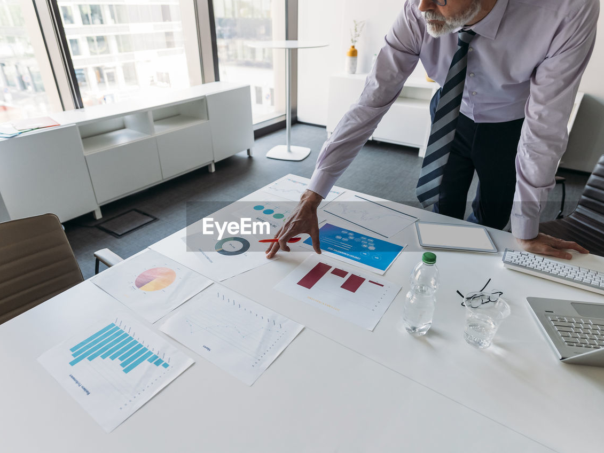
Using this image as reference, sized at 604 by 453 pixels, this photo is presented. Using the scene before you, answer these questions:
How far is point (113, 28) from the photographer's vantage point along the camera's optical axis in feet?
10.6

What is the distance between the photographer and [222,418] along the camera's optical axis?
0.77 meters

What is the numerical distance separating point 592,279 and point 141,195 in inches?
127

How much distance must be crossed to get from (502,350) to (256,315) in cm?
63

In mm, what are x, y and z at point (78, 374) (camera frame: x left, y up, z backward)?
(521, -344, -855)

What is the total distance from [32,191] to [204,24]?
253cm

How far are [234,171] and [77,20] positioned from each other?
71.0 inches

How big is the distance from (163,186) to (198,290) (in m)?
2.69

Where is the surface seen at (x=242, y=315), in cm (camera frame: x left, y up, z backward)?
(17, -25, -104)

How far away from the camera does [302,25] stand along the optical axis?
485cm

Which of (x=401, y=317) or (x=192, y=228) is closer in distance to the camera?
(x=401, y=317)

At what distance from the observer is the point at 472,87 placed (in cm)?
153

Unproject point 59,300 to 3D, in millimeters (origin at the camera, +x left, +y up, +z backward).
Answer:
(704, -214, -1060)

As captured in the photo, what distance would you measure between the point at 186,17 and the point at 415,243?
3.68m

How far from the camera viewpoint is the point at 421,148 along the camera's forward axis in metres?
4.23

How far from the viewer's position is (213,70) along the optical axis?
4.17 meters

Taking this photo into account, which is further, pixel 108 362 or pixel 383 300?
pixel 383 300

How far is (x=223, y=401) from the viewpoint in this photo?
805mm

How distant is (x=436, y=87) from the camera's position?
3.95 metres

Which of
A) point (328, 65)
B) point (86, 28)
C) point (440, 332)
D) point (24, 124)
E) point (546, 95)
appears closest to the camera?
point (440, 332)

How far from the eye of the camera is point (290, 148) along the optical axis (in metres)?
4.34

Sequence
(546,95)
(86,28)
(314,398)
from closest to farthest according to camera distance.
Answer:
1. (314,398)
2. (546,95)
3. (86,28)
